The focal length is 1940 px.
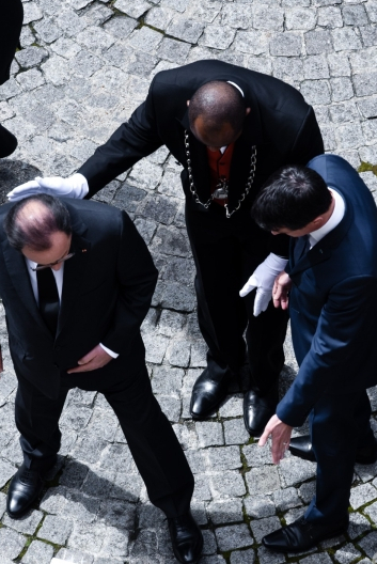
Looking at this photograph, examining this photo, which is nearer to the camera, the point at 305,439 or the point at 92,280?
the point at 92,280

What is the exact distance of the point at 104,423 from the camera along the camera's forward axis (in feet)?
39.2

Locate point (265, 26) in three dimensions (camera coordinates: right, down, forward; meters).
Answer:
(0.60, -1.99, 15.10)

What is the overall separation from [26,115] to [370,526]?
16.1 ft

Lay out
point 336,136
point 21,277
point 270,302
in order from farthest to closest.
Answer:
1. point 336,136
2. point 270,302
3. point 21,277

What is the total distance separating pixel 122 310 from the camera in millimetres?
9625

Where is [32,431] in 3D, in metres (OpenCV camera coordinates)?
(-0.87, 0.83, 10.80)

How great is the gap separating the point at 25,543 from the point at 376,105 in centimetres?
488

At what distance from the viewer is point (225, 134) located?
8.99 m

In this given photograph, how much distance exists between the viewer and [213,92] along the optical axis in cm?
897

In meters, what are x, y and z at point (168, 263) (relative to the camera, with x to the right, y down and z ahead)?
(-0.14, -0.13, 13.25)

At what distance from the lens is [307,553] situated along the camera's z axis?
1097 centimetres

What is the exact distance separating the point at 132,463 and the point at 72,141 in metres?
3.40

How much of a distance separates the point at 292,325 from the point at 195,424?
7.52ft

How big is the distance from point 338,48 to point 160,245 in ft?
8.21

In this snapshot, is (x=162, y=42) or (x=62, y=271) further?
(x=162, y=42)

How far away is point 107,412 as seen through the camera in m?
12.1

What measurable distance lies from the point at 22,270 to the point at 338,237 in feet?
4.87

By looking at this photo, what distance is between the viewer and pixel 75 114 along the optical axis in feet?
47.6

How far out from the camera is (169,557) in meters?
11.1

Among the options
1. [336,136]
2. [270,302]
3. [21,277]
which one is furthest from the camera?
[336,136]

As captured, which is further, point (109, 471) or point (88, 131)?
point (88, 131)

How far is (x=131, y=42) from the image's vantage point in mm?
15040
